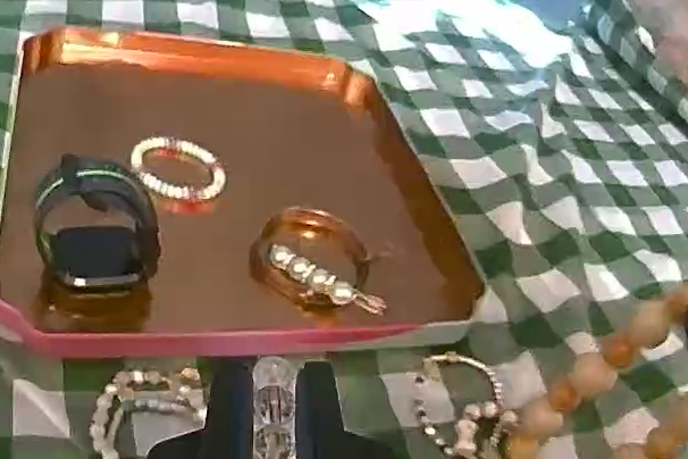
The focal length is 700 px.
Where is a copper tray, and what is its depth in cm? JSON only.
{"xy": [300, 127], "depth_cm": 47.5}
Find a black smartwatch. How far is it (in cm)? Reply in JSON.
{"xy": [105, 255], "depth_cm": 32.4}
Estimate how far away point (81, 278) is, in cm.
31.2
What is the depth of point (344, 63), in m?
0.521
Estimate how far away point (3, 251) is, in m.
0.327
